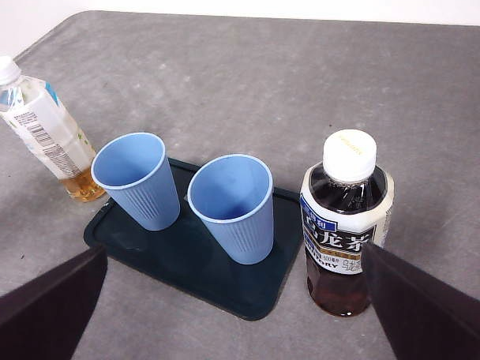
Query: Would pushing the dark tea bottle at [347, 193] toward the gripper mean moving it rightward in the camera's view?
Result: no
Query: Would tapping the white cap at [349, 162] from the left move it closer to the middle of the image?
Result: no
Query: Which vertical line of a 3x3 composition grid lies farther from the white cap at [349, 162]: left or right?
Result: left
